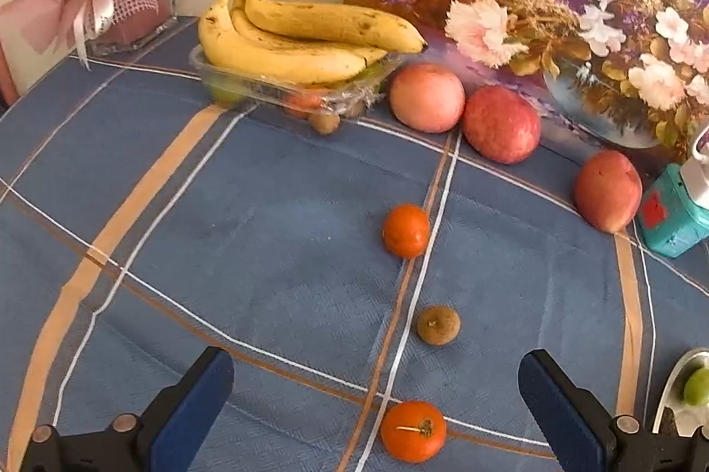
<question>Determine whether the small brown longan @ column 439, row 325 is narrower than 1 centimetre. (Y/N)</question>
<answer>N.</answer>
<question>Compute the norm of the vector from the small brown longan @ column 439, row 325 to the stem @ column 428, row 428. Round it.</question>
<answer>Straight line: 6 centimetres.</answer>
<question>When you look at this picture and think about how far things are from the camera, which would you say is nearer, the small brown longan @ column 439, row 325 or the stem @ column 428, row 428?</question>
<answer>The stem is closer to the camera.</answer>
